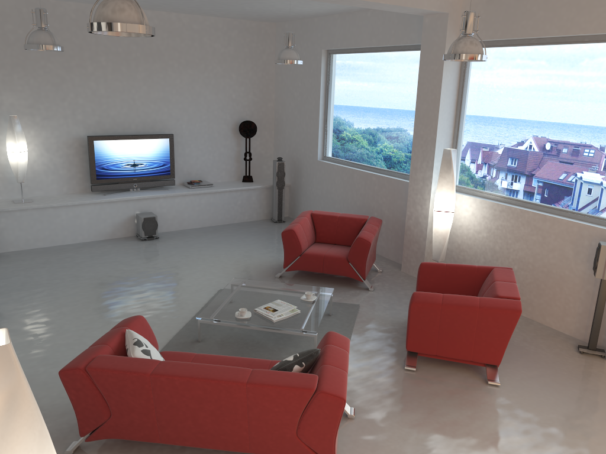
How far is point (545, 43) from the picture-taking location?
5468 mm

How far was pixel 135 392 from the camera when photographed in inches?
128

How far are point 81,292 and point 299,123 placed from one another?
15.8 feet

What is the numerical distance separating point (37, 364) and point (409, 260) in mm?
4580

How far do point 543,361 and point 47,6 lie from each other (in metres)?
7.87

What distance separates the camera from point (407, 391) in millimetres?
4390

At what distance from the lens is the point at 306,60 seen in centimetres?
890

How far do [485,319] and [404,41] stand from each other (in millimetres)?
4103

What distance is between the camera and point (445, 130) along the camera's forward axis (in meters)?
6.50

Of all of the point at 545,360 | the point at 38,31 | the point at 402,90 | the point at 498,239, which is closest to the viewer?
the point at 545,360

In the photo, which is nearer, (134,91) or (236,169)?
(134,91)

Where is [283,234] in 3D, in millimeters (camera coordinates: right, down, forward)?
(-244, 101, 6655)

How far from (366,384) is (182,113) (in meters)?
6.19

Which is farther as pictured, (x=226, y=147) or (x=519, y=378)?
(x=226, y=147)

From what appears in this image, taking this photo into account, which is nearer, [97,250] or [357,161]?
[97,250]

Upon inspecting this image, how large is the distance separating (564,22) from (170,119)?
6.12 metres

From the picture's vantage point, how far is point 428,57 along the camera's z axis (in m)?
6.40

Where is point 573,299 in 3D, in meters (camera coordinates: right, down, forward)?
(2.79, 0.75, 5.43)

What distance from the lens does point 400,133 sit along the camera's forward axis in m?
7.42

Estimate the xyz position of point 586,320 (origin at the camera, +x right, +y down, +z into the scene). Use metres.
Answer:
(2.88, 0.95, 5.33)

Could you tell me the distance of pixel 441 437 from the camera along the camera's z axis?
3.83m

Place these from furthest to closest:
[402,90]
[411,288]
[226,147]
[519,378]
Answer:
[226,147] > [402,90] > [411,288] > [519,378]

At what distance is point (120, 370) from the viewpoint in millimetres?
3196
